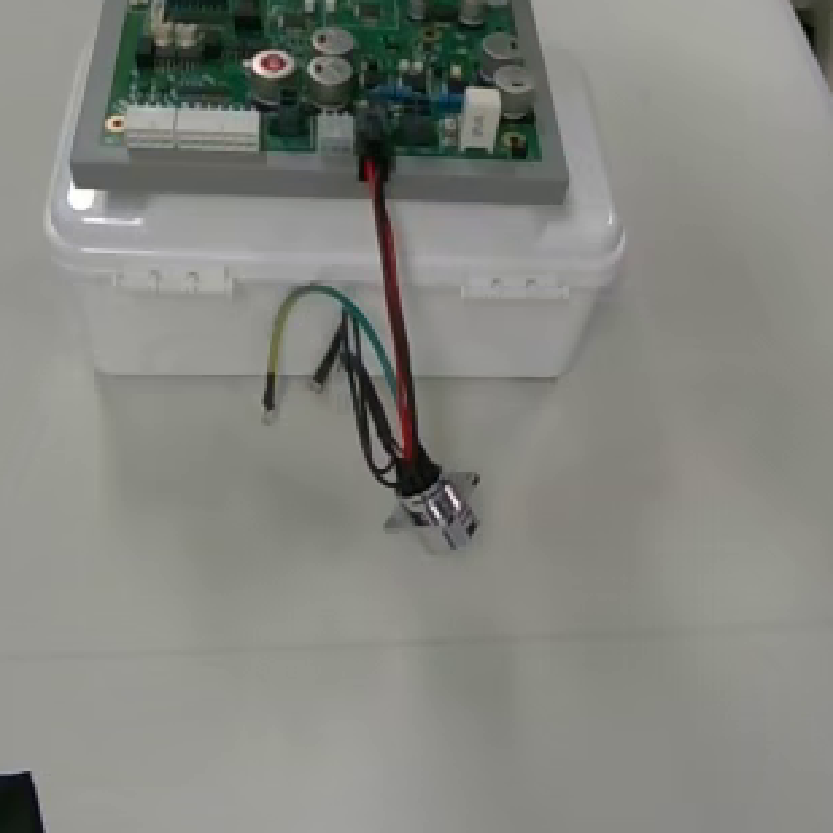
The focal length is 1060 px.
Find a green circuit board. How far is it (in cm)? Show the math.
Pixel: (411, 49)
Edges: (119, 43), (512, 55)
Size in pixels = √((512 - 119)² + (55 - 43)²) = 393 px
True size ≈ 16.7 cm
Depth = focal length × true size / size in pixels = 1060 × 16.7 / 393 = 45.0 cm
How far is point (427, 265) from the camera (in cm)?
44.8
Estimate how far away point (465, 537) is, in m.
0.482
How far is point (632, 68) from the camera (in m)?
0.743
